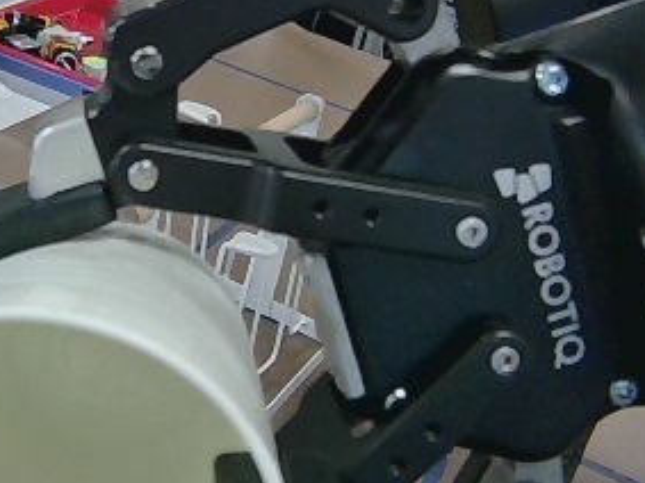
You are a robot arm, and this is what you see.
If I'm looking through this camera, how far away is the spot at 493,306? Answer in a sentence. The camera's distance to the spot at 493,306 comes out to 19.8 cm.
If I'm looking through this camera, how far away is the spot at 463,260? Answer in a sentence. The camera's distance to the spot at 463,260 comes out to 19.0 cm.
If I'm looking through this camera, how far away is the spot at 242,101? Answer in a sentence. The camera's distance to the spot at 242,101 comes out to 117.7 cm.
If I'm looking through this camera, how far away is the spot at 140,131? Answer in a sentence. The camera's distance to the spot at 140,131 comes out to 17.7 cm.
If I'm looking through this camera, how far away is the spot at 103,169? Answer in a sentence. The camera's distance to the spot at 103,169 comes out to 17.7 cm.
